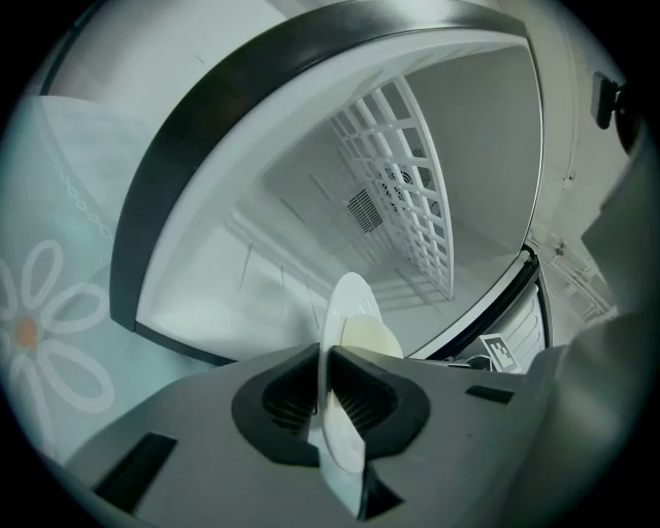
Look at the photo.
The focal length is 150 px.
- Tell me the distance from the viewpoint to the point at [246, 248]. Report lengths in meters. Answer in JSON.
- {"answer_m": 0.199}
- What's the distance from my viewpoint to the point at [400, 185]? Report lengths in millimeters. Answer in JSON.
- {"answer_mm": 160}
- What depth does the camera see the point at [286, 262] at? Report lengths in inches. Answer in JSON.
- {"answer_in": 10.5}
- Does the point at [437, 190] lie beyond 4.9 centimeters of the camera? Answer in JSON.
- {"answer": true}
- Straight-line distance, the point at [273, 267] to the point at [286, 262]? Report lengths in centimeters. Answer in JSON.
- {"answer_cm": 3.9}
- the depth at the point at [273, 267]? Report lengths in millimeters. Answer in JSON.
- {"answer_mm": 230}
